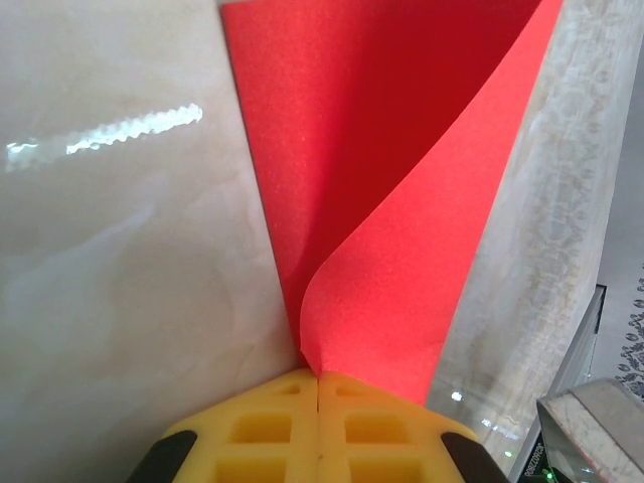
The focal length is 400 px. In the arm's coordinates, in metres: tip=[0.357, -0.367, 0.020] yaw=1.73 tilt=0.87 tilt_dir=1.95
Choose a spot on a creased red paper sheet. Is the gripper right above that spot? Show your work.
Creased red paper sheet: at (383, 106)
Where the gripper would land: (310, 384)
Offset right in the image ≈ 0.011 m
Offset up in the image ≈ 0.064 m
Image right, in the arm's axes = (cos(yaw), sin(yaw)) = (cos(1.73), sin(1.73)) = (-0.159, 0.987)
Image up, in the arm's axes = (-sin(yaw), cos(yaw)) = (-0.987, -0.159)
Move = offset right * image right + offset up * image up = 0.011 * (-0.159, 0.987) + 0.064 * (-0.987, -0.159) = (-0.065, 0.001) m
Goal = tip + move = (0.357, -0.367) + (-0.065, 0.001) = (0.292, -0.366) m
Distance to move = sqrt((-0.065)^2 + 0.001^2) = 0.065 m
Lined up (within 0.02 m)? 0.065 >= 0.02, so no
